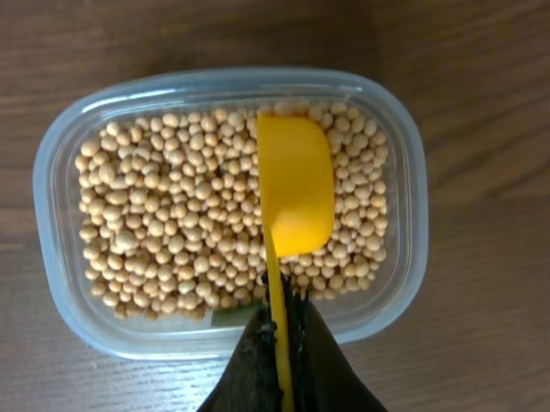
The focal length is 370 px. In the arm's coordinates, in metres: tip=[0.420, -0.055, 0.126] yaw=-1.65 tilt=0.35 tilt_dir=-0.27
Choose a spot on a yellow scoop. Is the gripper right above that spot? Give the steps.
Yellow scoop: pixel (295, 160)
Where the gripper would land: (264, 264)
Error right in the image ≈ 0.011 m
Error up in the image ≈ 0.047 m
Image right, in the arm's axes = (cos(yaw), sin(yaw)) = (cos(-1.65), sin(-1.65)) = (-0.079, -0.997)
Image up, in the arm's axes = (-sin(yaw), cos(yaw)) = (0.997, -0.079)
Move = error right · image right + error up · image up = 0.011 · (-0.079, -0.997) + 0.047 · (0.997, -0.079) = (0.046, -0.015) m
New position = tip + move = (0.420, -0.055) + (0.046, -0.015) = (0.466, -0.070) m
Distance to move = √(0.046² + (-0.015)²) = 0.048 m
Lined up (within 0.02 m)? 0.048 ≥ 0.02, so no
